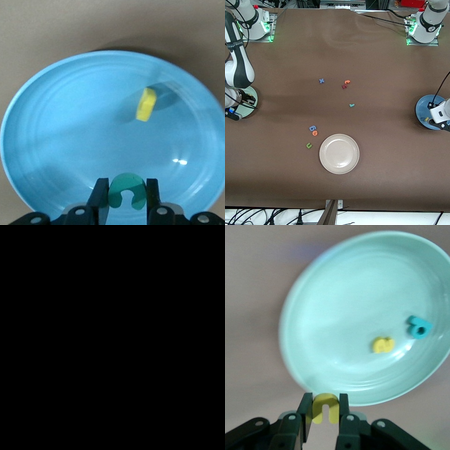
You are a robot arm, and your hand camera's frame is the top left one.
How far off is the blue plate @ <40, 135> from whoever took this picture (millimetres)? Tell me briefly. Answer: The depth of the blue plate @ <40, 135> is 227mm.
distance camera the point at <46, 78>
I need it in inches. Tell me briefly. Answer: The point at <46, 78> lies at roughly 7.5in from the camera.
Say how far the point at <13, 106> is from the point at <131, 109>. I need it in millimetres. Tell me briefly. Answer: A straight line from the point at <13, 106> to the point at <131, 109> would be 94mm long.
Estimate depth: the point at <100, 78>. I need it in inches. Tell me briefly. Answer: The z-distance from the camera to the point at <100, 78> is 7.8in.
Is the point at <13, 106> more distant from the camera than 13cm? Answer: yes
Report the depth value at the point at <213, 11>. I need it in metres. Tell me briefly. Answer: Looking through the camera, the point at <213, 11> is about 0.170m away.
